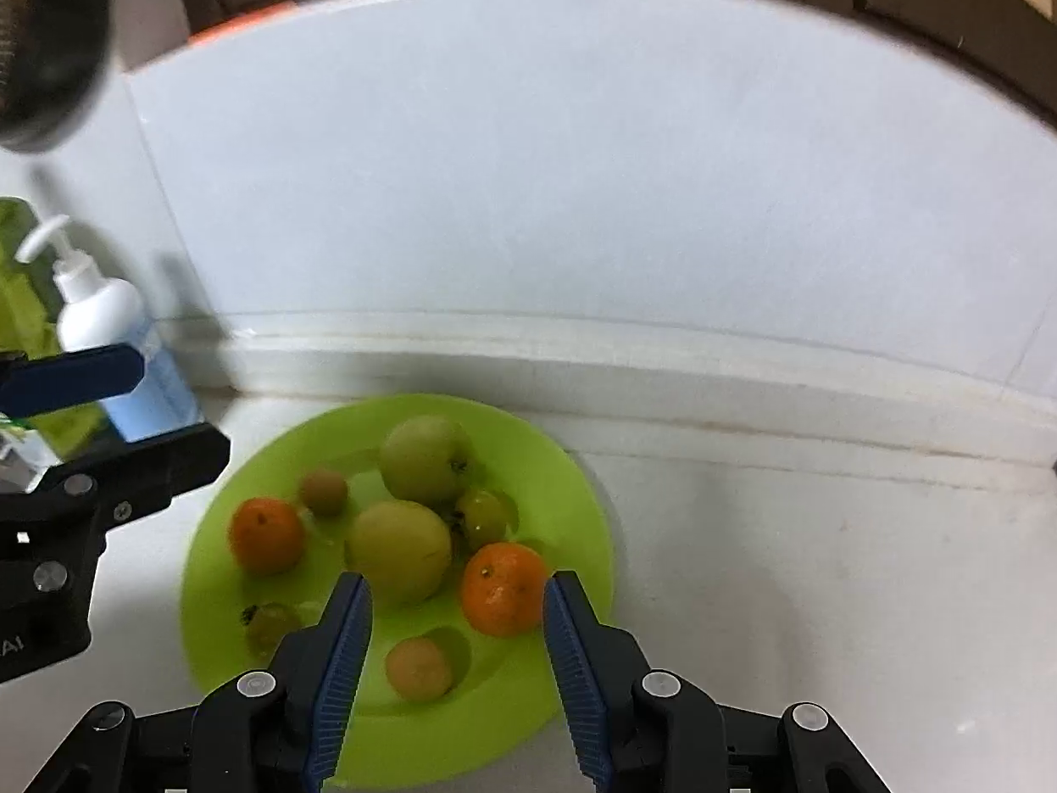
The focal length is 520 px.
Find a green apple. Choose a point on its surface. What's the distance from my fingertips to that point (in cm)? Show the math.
Where the fingertips would meet: at (460, 587), depth ≈ 12.9 cm
Green apple: at (428, 452), depth ≈ 24.9 cm
Forward = object depth - fingertip depth = 24.9 - 12.9 = 12.0 cm
Right of the fingertips ≈ -1.4 cm
Down from the fingertips ≈ -3.2 cm
Straight-line distance = sqrt(forward^2 + right^2 + down^2) = sqrt(12.0^2 + (-1.4)^2 + (-3.2)^2) = 12.5 cm
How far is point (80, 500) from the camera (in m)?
0.089
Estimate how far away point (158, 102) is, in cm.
21.6
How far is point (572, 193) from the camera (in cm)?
22.9
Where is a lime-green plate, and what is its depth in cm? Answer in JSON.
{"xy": [503, 693], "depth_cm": 20.0}
